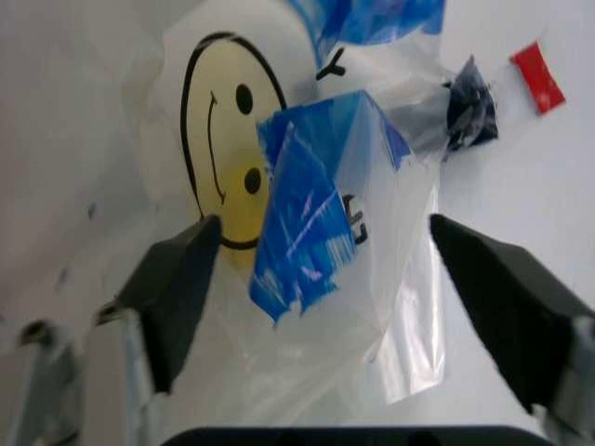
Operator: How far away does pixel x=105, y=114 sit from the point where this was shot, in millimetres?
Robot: 348 mm
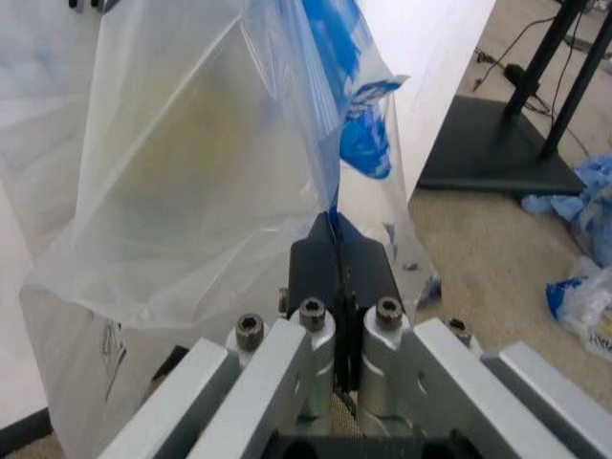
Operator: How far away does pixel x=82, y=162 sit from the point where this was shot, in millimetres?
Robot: 277 mm
